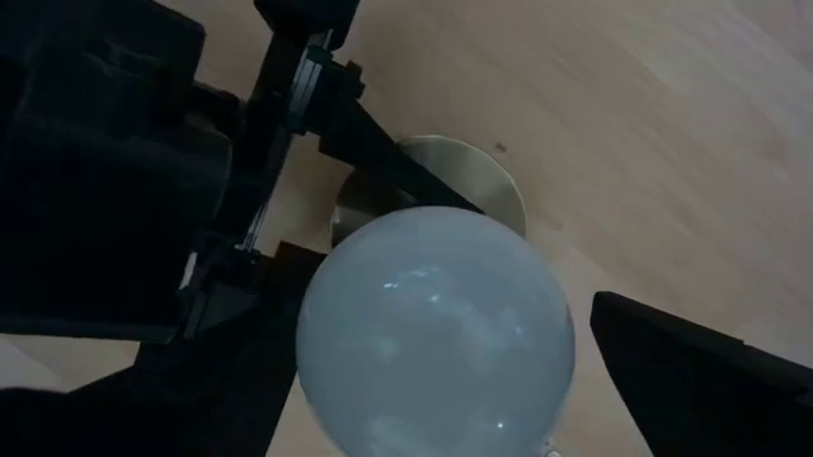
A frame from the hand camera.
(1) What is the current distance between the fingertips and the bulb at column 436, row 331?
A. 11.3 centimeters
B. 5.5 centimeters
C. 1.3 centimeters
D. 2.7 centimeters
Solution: D
